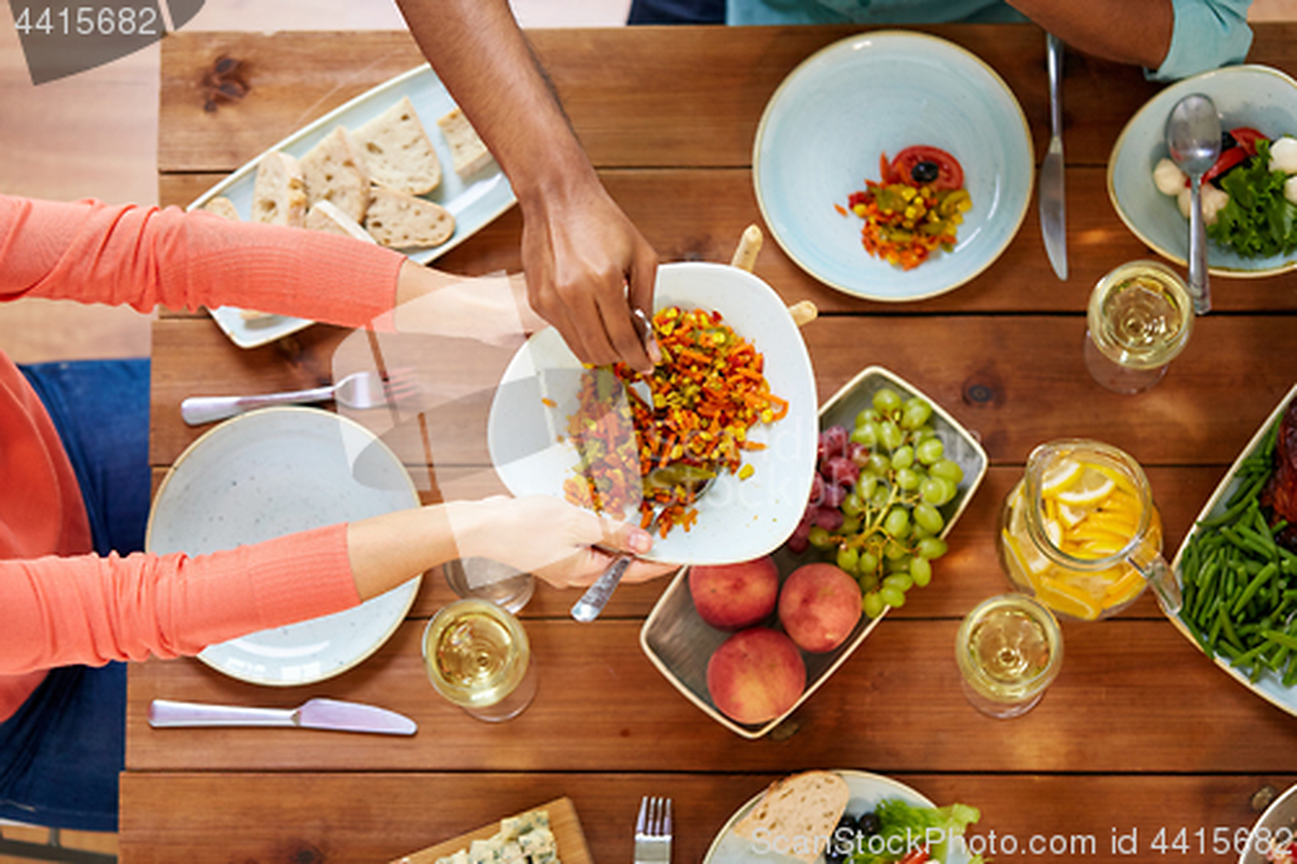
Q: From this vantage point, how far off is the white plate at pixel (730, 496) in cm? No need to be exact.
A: Around 91 cm
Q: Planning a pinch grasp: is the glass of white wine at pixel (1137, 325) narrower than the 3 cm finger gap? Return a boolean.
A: False
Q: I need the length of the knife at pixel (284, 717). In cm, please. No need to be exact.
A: Around 22 cm
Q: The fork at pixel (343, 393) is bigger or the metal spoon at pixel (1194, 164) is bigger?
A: The fork
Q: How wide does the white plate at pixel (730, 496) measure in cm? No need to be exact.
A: Around 24 cm
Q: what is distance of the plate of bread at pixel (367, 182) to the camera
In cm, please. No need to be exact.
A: Around 101 cm
